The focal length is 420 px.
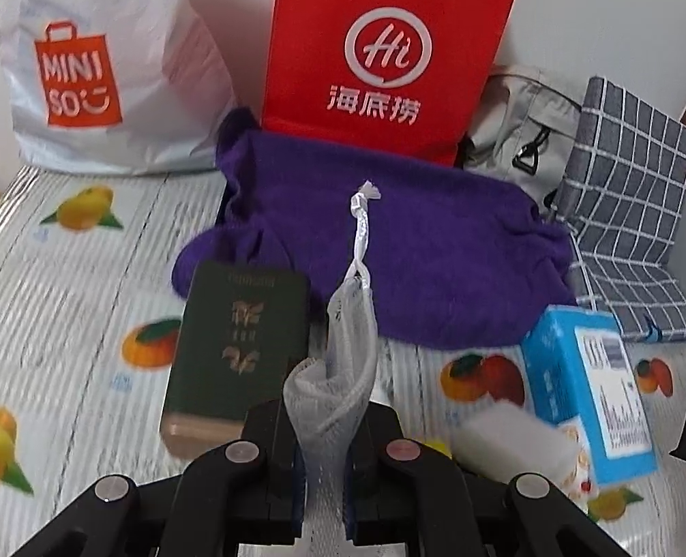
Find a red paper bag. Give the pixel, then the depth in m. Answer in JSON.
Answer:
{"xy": [386, 35], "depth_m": 0.349}

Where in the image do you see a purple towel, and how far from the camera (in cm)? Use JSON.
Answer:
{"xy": [393, 232], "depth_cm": 41.9}

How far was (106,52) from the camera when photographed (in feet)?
0.835

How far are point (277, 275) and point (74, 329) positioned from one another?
16.7 centimetres

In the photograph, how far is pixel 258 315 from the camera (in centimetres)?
25.1

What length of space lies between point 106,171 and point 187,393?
0.282 m

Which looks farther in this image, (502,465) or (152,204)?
(152,204)

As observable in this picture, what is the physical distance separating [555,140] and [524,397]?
0.306 meters

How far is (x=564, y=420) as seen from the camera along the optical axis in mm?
279

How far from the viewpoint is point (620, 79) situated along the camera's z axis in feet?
1.634

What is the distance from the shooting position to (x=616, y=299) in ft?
1.350

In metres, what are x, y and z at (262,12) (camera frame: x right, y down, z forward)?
(-0.091, -0.314, 0.418)

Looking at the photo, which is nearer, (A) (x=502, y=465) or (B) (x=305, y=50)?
(A) (x=502, y=465)

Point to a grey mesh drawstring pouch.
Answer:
(337,376)

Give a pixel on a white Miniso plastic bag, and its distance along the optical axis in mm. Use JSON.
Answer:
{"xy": [99, 22], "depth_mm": 235}

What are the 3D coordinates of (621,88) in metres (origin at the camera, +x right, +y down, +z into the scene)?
(0.325, -0.212, 0.368)

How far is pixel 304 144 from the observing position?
43.1 cm

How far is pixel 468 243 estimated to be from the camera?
1.434ft

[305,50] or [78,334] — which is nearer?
[78,334]

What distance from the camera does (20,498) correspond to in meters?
0.183

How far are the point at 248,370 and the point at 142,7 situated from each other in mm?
274

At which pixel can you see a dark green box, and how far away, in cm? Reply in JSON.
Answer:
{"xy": [243, 341], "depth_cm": 23.7}
